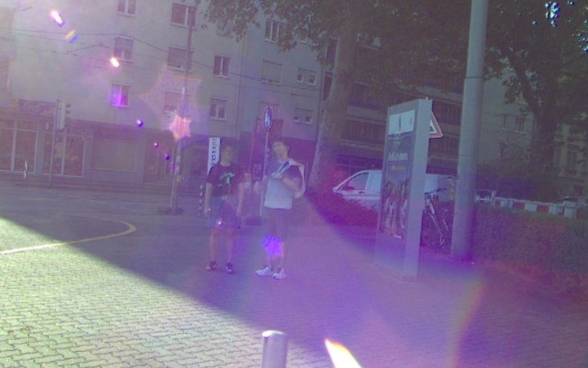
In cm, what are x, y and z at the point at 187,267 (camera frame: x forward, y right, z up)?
(961, -143, -107)

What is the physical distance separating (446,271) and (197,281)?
4616 mm

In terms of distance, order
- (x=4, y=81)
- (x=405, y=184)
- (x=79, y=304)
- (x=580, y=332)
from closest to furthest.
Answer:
(x=79, y=304) < (x=580, y=332) < (x=405, y=184) < (x=4, y=81)

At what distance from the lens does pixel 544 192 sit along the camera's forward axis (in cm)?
1368

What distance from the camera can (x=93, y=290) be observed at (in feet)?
24.4

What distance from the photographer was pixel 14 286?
725 centimetres

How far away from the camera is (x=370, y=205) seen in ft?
81.4

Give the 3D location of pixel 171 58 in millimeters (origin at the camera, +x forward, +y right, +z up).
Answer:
(46260, -7918, 7752)

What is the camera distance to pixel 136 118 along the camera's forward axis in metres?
44.9

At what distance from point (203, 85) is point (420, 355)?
4280 centimetres

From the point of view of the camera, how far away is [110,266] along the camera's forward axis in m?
9.21

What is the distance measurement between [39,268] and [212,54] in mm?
40623

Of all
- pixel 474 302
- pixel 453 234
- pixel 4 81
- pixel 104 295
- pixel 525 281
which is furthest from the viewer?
pixel 4 81

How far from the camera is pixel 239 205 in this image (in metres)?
9.44

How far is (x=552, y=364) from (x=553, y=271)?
4.30m

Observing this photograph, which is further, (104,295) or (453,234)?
(453,234)

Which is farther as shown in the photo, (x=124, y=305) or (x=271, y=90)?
(x=271, y=90)

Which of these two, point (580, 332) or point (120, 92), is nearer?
point (580, 332)

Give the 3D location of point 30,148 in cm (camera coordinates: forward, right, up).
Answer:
(5040, -1885, 243)

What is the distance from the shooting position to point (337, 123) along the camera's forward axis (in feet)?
75.6

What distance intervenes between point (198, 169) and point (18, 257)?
39.2 metres

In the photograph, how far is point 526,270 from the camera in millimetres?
11427

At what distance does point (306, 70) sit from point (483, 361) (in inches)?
1912
